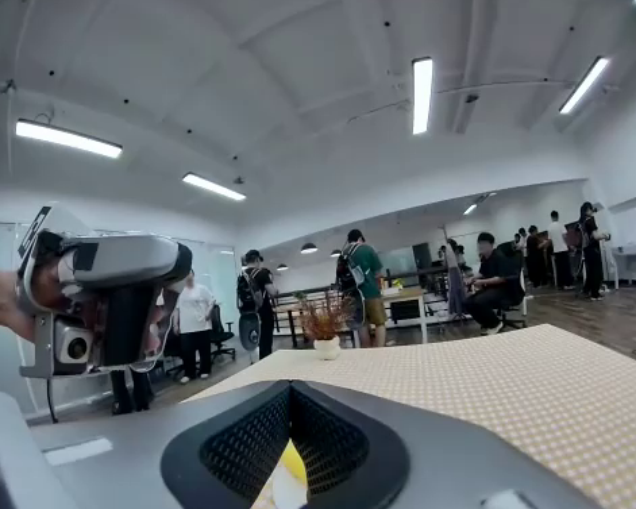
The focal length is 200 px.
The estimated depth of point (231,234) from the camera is 4.74 m.
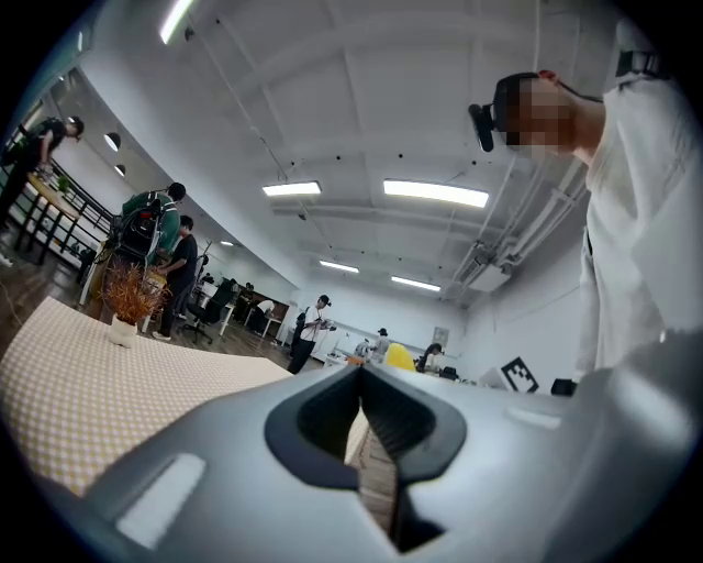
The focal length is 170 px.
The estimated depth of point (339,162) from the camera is 2.50 m.
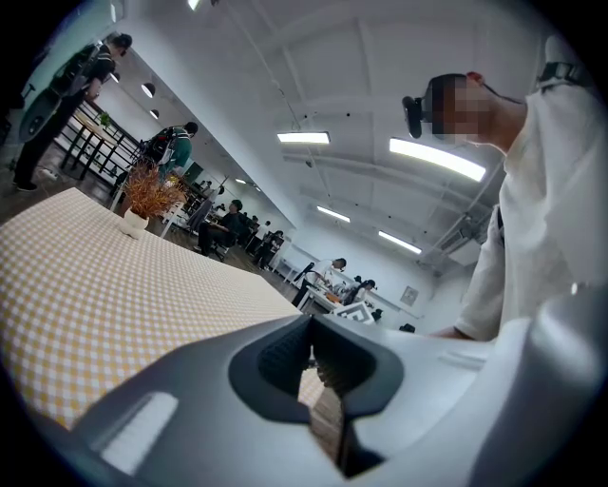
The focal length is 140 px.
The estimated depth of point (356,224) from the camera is 4.85 m.
